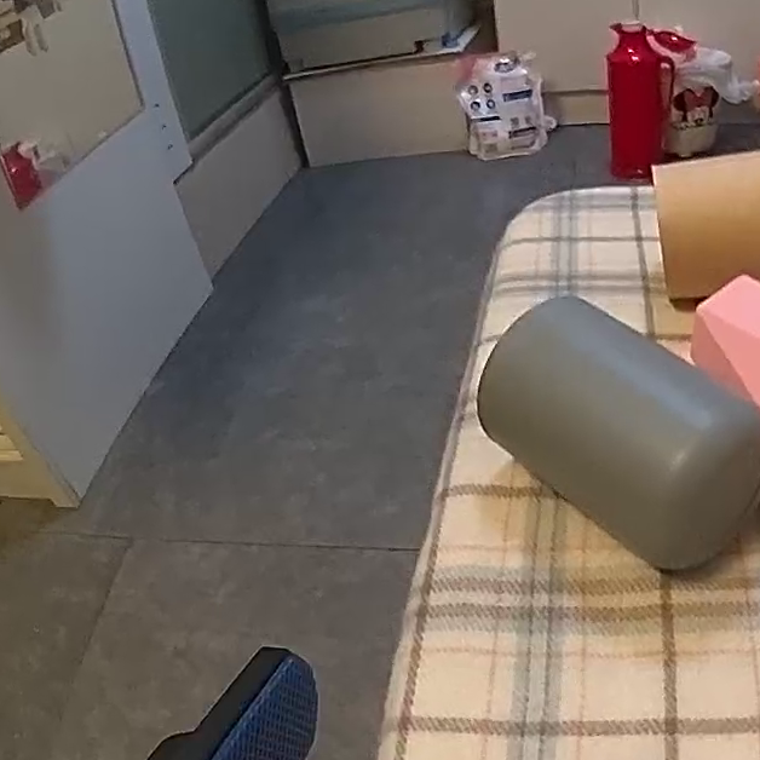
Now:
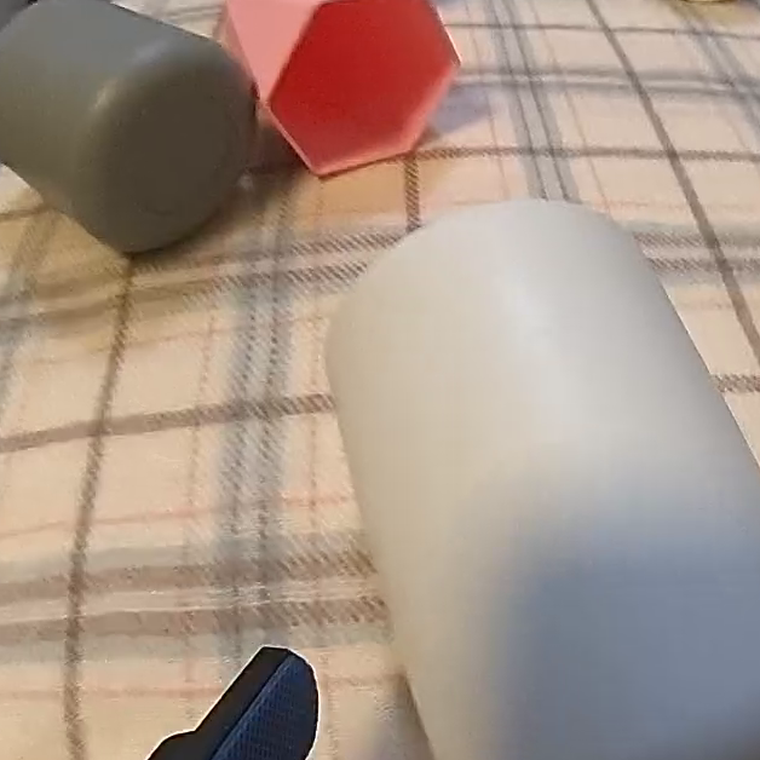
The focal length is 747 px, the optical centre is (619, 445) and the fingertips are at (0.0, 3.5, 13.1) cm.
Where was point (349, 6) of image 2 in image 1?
out of view
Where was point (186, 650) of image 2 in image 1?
out of view
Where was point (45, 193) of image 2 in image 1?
[557, 490]
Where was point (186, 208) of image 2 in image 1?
[722, 540]
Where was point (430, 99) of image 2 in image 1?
out of view
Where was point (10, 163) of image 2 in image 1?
[514, 453]
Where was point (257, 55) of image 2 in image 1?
out of view
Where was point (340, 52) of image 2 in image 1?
out of view
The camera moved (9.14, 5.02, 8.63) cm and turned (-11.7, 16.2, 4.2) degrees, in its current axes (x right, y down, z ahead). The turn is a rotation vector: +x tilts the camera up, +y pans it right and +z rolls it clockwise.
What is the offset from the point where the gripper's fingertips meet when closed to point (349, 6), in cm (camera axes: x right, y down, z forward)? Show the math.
Match in image 1: out of view, so can't triangulate
Depth by eye ≈ 18.3 cm
Right of the camera ≈ -8.0 cm
Down from the camera ≈ -13.0 cm
Offset = (right, down, depth) - fingertips = (-8.0, -13.0, 18.3) - (0.0, 3.5, 13.1) = (-8.0, -16.5, 5.2) cm
Is that point where the fingertips would close? no
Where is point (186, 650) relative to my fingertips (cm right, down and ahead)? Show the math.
Match in image 1: out of view, so can't triangulate
Depth by eye ≈ 14.0 cm
Right of the camera ≈ -9.5 cm
Down from the camera ≈ 4.5 cm
Offset = (right, down, depth) - fingertips = (-9.5, 4.5, 14.0) - (0.0, 3.5, 13.1) = (-9.5, 1.0, 0.9) cm
Is that point where the fingertips would close? no
